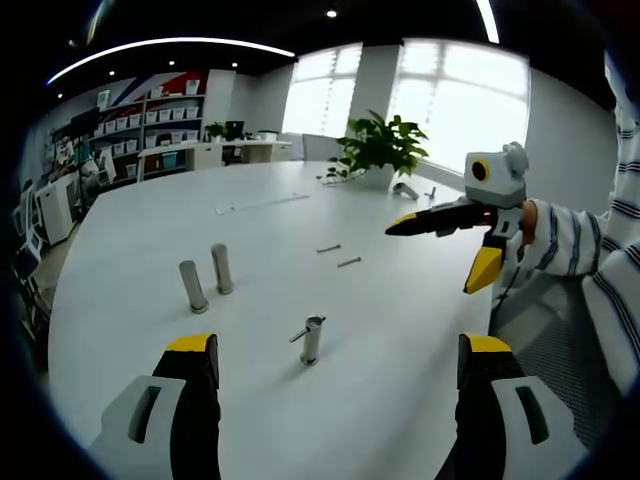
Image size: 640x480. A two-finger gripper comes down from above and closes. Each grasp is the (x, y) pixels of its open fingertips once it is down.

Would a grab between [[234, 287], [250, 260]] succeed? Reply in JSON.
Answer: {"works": false, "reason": "misses"}

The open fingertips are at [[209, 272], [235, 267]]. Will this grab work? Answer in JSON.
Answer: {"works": true}

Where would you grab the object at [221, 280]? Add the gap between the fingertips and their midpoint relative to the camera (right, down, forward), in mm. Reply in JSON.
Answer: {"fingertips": [[206, 271], [237, 266]], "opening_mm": 42, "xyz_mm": [-140, 30, 236]}

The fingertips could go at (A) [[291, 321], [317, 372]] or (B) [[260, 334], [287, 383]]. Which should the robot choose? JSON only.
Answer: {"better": "A", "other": "misses"}

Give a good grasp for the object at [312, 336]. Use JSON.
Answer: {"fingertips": [[299, 325], [322, 360]]}

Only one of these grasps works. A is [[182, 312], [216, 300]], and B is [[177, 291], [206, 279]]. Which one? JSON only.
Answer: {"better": "B", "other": "misses"}

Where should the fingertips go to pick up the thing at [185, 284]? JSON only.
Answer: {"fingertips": [[177, 291], [208, 281]]}

